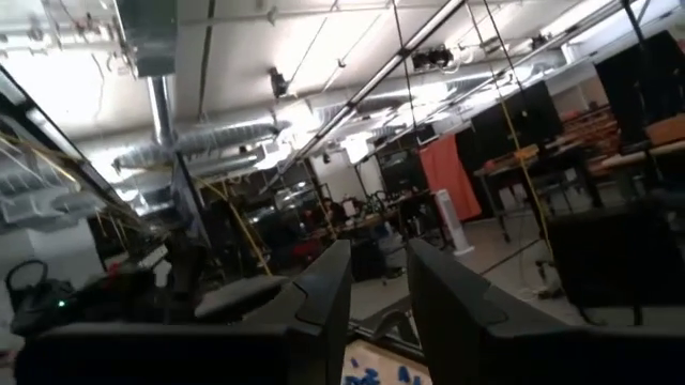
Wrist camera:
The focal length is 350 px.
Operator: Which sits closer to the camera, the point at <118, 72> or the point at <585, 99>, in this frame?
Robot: The point at <118, 72>
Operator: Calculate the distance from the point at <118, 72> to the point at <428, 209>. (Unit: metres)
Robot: 4.06 meters
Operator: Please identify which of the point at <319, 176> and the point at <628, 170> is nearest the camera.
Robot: The point at <628, 170>
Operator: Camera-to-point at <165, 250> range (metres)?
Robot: 0.72 meters
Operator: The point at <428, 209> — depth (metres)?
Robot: 5.11 meters
